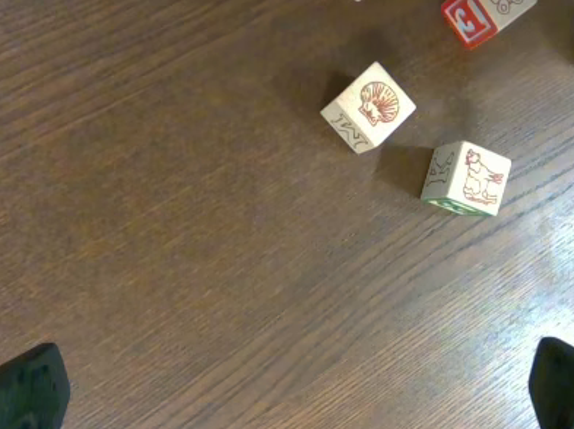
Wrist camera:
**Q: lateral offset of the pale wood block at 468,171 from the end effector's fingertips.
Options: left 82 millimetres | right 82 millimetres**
right 82 millimetres

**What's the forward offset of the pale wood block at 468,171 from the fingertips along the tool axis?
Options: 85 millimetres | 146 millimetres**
146 millimetres

